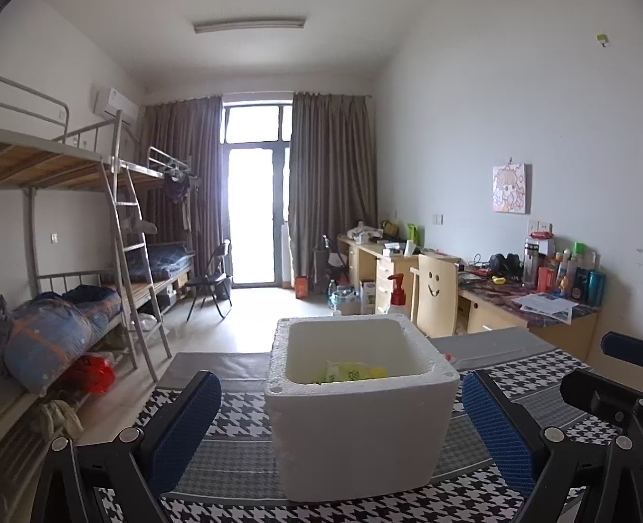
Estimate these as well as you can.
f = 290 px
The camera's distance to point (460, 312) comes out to 1.19 m.
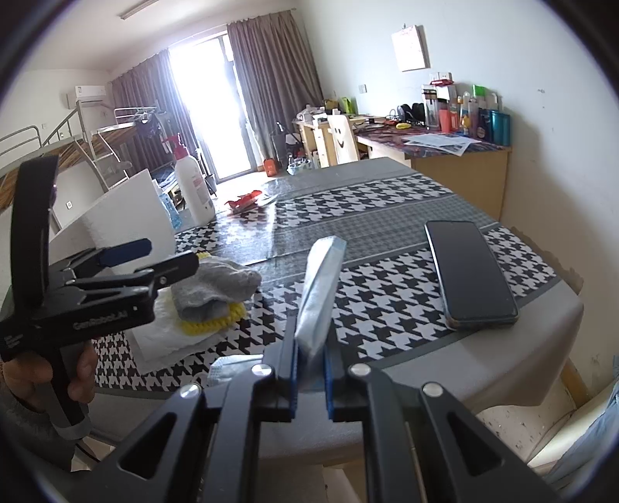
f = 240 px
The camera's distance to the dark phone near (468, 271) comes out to 0.20 m.
